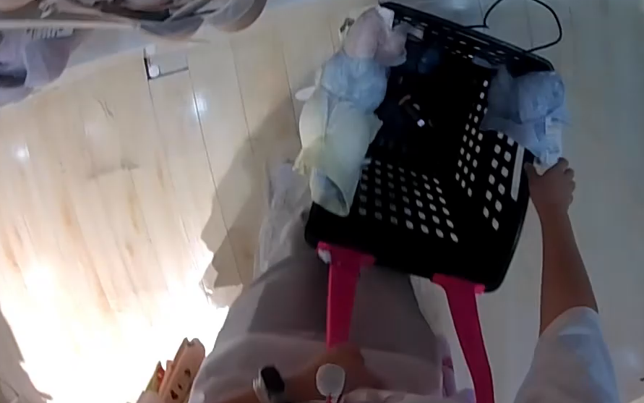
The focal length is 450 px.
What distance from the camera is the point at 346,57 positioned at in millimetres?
764

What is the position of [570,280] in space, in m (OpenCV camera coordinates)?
(0.305, 0.100, 0.482)

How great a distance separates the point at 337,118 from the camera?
74.5 cm

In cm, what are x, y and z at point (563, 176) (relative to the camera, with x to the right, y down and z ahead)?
(38.3, -3.8, 63.5)

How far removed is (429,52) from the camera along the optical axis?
3.696 ft

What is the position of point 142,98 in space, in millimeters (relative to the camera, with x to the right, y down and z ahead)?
(-564, -315, 1284)

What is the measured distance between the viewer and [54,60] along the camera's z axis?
580 mm

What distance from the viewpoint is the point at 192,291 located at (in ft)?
4.973

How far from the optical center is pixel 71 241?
145.8 centimetres

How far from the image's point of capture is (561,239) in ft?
1.741

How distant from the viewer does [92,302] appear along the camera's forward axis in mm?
1552

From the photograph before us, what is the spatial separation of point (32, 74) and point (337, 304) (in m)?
0.592

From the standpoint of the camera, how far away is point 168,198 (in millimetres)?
1390
